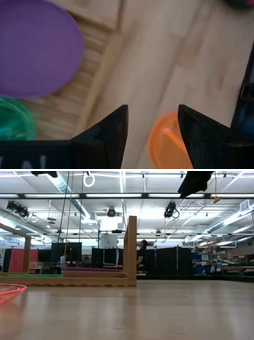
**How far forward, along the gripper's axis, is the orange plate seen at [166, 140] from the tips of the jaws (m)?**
~0.195 metres.

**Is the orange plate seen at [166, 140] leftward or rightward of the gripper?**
Right.

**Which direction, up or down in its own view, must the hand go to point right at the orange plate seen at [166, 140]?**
Down.

